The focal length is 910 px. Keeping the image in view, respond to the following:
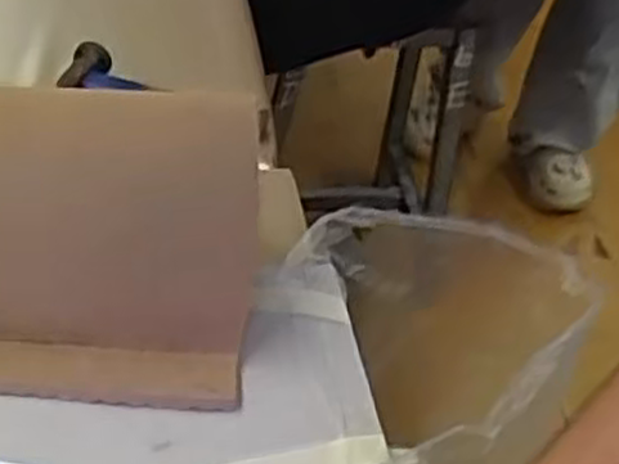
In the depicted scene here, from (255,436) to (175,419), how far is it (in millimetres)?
43

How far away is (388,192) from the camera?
1.67m

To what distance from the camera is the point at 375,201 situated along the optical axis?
66.17 inches

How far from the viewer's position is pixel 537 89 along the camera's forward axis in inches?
71.61

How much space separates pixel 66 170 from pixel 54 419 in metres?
0.13

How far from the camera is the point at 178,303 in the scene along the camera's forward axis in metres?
0.53

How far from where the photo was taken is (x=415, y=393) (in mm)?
735

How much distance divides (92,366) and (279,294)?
0.12 meters

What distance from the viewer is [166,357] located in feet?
1.60

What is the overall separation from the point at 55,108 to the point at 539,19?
1.45 metres

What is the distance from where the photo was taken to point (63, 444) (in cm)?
45.7

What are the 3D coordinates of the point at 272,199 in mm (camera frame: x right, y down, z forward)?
(-29, -21, 635)

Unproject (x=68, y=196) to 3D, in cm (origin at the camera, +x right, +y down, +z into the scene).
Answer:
(-12.7, -2.0, 47.2)

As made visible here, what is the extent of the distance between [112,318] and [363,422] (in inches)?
5.89

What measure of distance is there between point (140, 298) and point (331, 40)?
76.3 cm

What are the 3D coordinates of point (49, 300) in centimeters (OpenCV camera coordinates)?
(-14.5, 3.7, 49.3)

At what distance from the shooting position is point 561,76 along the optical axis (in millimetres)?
1775

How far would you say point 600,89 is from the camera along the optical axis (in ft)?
5.65
